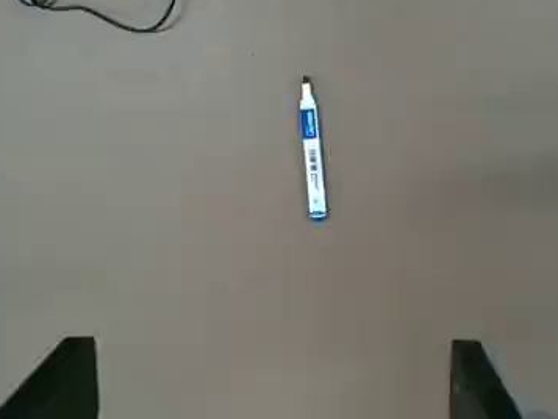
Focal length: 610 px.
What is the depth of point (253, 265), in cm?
60.0
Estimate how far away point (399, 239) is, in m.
0.583
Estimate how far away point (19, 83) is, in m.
0.598
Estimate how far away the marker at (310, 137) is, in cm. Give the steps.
True span ≈ 13.4 cm
Edge pixels: (305, 77), (318, 218)
Apparent span = sqrt((318 - 305)^2 + (218 - 77)^2) = 142 px
Distance from the camera = focal length * true span / apparent span = 610 * 13.4 / 142 = 57.6 cm
